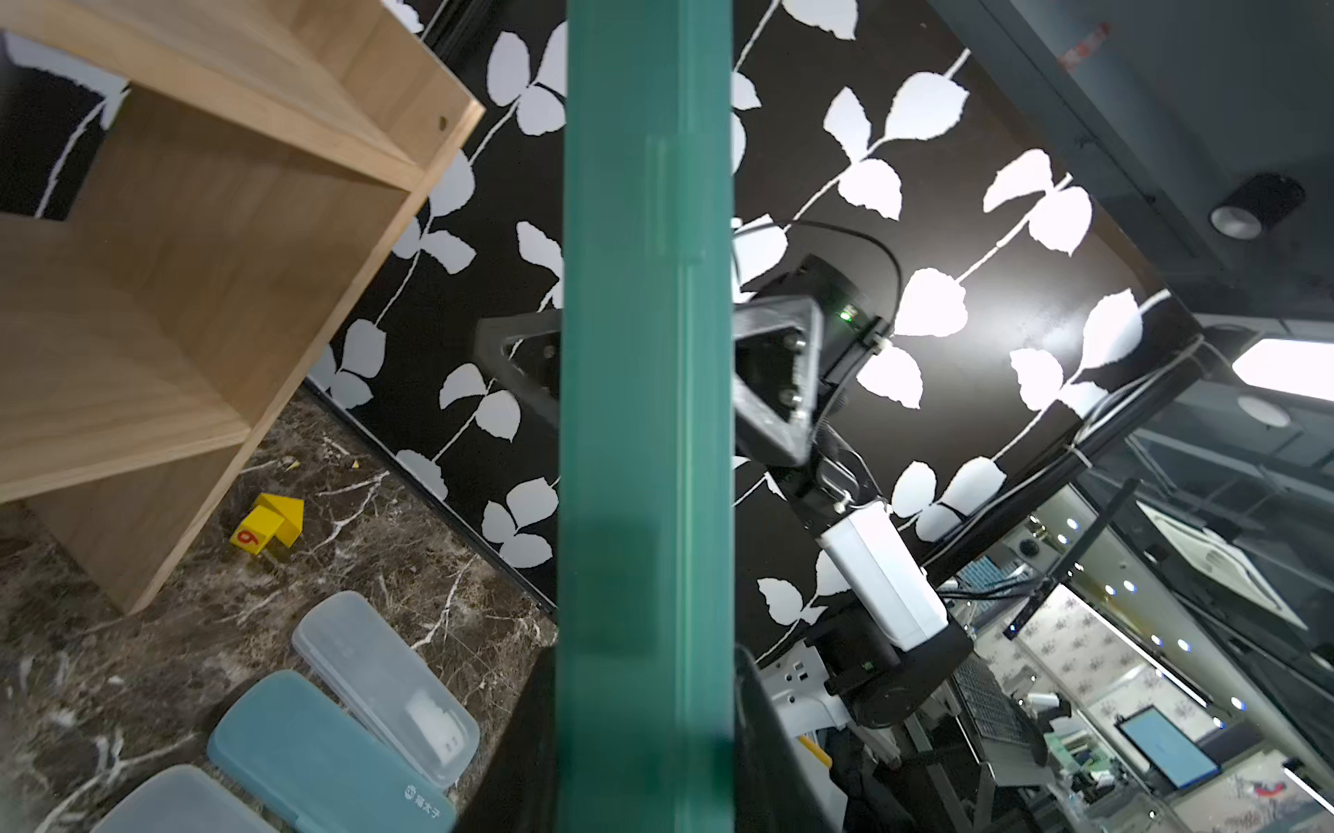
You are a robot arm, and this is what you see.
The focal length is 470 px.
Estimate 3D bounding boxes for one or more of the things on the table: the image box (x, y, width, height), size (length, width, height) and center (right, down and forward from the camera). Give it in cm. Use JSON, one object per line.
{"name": "yellow block", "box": [230, 506, 54, 49], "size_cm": [2.8, 2.3, 3.0], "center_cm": [-43.3, 11.5, 48.4]}

